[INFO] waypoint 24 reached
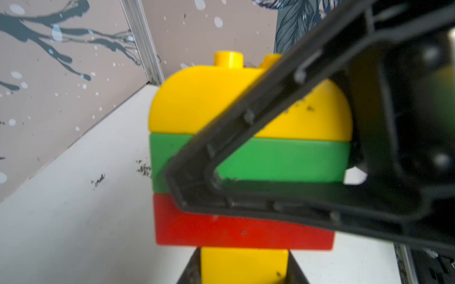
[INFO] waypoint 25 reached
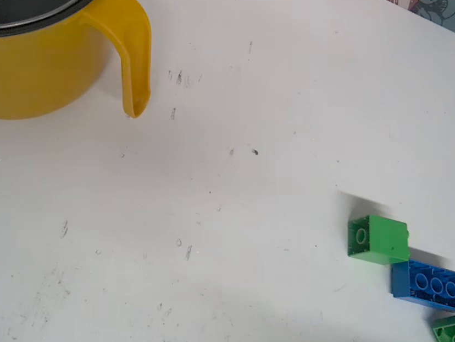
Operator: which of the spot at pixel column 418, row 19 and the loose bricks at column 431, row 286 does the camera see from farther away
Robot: spot at pixel column 418, row 19
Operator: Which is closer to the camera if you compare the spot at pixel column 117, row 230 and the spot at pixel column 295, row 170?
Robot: spot at pixel column 117, row 230
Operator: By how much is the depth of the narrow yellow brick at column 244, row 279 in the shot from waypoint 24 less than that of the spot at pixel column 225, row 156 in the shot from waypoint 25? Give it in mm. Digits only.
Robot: 268
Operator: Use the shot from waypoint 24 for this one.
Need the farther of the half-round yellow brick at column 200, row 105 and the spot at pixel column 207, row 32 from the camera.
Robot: spot at pixel column 207, row 32
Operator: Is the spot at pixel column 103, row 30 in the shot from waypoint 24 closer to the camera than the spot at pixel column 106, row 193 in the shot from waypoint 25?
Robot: Nope
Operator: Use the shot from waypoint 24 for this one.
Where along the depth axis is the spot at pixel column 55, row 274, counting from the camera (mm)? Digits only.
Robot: 307
